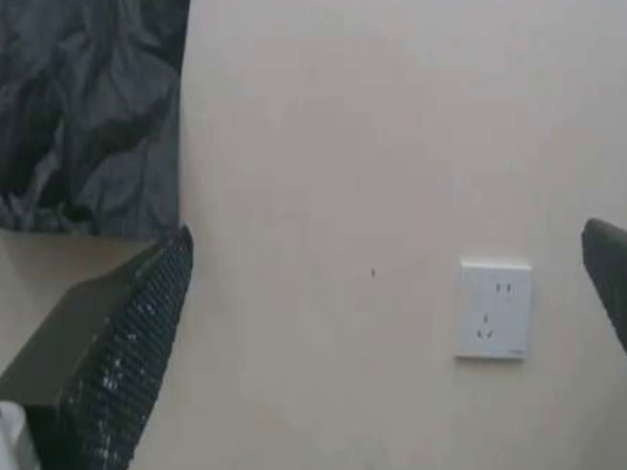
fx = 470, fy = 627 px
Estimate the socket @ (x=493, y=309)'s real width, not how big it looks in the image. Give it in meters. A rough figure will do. roughly 0.10 meters
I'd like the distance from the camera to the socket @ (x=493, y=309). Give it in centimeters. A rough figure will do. roughly 59 centimeters
